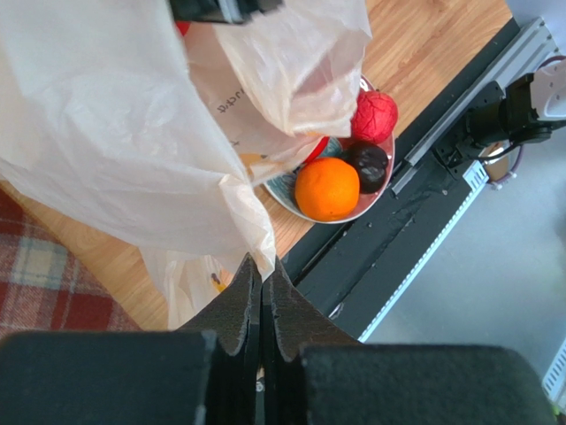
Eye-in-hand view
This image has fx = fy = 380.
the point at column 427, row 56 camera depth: 61.1 cm
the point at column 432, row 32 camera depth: 62.0 cm
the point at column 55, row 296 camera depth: 34.3 cm
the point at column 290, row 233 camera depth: 48.4 cm
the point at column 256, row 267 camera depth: 12.9 cm
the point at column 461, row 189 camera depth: 61.6 cm
